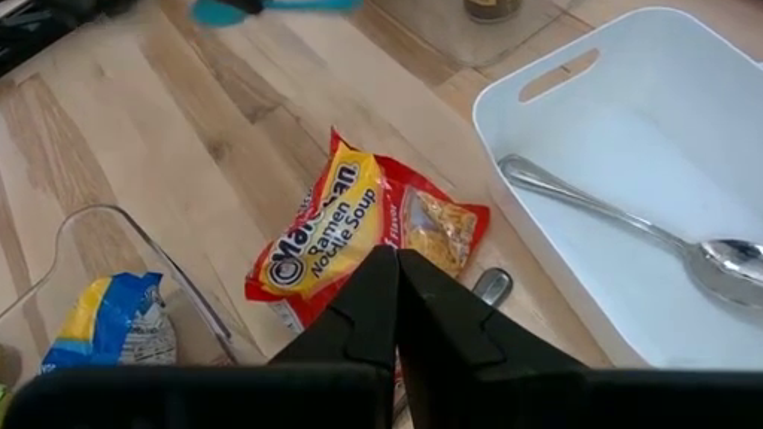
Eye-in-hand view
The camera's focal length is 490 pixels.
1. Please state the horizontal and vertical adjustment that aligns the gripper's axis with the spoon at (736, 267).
19.8 cm right; 7.7 cm down
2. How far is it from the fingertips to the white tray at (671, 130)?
29.6 cm
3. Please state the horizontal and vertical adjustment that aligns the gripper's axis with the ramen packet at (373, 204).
0.1 cm right; 5.6 cm down
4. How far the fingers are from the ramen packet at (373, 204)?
17.9 cm
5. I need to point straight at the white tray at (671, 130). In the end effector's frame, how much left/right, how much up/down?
20.1 cm right; 2.2 cm down
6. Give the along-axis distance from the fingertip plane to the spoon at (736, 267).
13.3 cm
